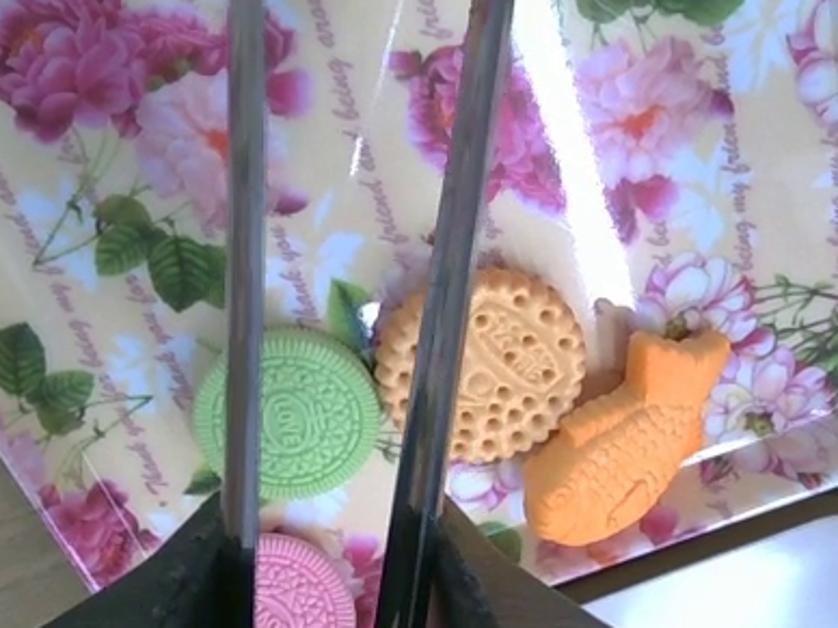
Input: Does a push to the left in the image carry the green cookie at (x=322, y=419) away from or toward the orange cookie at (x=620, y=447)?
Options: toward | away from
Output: away from
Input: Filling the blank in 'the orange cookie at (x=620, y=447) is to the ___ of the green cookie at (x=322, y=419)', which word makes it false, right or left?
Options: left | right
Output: left
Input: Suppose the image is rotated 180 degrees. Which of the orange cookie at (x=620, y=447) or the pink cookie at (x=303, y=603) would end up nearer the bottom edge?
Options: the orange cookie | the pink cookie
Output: the orange cookie
